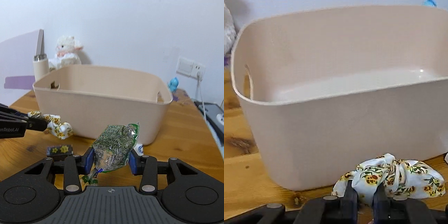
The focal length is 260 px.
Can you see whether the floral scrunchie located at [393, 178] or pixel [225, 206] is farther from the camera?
Pixel [225, 206].
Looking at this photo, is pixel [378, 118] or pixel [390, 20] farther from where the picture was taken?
Pixel [390, 20].
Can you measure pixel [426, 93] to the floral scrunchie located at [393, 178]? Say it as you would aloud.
Eight centimetres.
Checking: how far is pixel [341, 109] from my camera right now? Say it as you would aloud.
Eighteen centimetres.
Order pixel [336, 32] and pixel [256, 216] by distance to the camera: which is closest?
Pixel [256, 216].
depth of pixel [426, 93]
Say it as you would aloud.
Nineteen centimetres.
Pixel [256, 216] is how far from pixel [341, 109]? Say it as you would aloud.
Ten centimetres.
